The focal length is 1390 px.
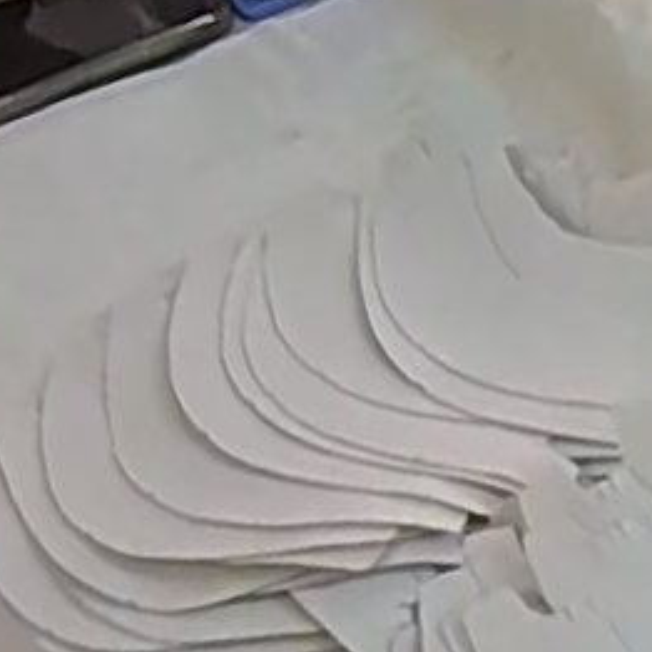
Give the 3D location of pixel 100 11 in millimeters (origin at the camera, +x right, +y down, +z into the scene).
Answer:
(-110, -154, 679)

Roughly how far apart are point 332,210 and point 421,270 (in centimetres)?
3.9

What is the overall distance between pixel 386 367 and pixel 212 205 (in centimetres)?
11.0

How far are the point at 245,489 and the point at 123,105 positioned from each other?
0.710ft

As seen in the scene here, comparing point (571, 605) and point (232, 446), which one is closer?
point (571, 605)

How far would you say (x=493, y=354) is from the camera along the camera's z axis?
351 mm

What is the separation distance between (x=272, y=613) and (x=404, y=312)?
92 millimetres

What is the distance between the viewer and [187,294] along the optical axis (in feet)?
1.29

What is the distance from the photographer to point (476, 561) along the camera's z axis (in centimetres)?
30.6

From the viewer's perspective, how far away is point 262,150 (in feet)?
1.51

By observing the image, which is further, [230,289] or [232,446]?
[230,289]

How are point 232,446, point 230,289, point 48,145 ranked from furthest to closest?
point 48,145 → point 230,289 → point 232,446

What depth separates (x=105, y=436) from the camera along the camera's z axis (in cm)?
35.8

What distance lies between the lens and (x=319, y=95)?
487mm

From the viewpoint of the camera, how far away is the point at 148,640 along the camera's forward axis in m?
0.32

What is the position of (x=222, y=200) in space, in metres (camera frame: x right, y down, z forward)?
(-0.032, -0.040, 0.437)

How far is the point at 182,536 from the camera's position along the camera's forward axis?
1.071 feet

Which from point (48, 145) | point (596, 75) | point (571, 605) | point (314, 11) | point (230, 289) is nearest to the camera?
point (571, 605)

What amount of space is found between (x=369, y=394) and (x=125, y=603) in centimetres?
7.7

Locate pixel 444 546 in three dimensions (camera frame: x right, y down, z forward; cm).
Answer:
(2.6, 4.9, 30.8)

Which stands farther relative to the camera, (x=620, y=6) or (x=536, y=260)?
(x=620, y=6)

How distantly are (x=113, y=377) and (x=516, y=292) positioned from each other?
109 mm

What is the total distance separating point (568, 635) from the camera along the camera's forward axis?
287mm
